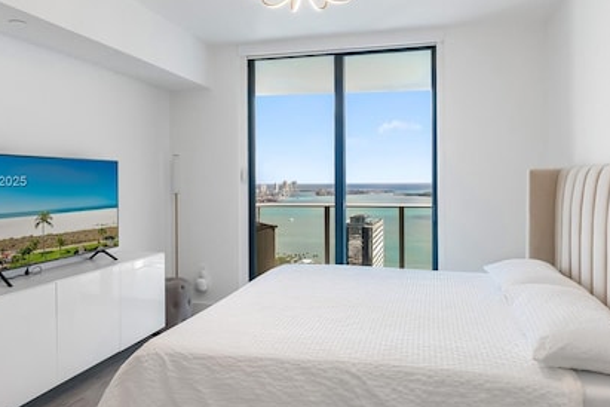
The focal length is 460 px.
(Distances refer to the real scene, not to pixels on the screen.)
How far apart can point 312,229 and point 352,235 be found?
1.36 ft

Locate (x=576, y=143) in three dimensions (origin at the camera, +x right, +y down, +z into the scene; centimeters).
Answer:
(182, -41, 305)

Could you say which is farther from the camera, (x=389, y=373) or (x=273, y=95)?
(x=273, y=95)

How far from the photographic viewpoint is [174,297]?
4.21 meters

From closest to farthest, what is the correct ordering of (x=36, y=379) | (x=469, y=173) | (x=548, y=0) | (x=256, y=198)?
(x=36, y=379)
(x=548, y=0)
(x=469, y=173)
(x=256, y=198)

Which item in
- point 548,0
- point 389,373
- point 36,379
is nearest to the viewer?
point 389,373

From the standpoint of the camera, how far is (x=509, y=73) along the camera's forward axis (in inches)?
151

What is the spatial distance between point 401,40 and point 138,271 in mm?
2897

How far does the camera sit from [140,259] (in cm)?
356

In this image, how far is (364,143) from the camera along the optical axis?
14.2 ft

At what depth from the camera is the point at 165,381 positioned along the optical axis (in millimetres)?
1793

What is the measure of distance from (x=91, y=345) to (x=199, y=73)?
250 centimetres

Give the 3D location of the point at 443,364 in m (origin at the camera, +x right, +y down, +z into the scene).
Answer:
(0.48, 0.55, 1.61)

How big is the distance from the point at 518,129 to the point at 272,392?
3.17 meters

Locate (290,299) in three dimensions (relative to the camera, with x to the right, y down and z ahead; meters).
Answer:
(-0.08, 0.51, 2.51)

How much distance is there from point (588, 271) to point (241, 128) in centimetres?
319

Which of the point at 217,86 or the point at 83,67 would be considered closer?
the point at 83,67

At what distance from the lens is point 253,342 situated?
1.84 meters

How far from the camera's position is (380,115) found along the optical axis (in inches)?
168

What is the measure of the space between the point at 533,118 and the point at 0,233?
12.9 ft

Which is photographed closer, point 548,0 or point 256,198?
point 548,0

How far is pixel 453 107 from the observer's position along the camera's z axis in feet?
13.0

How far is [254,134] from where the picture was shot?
182 inches
